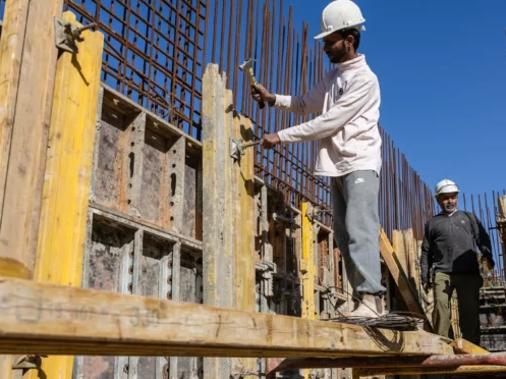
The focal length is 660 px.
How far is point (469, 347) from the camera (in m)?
4.94
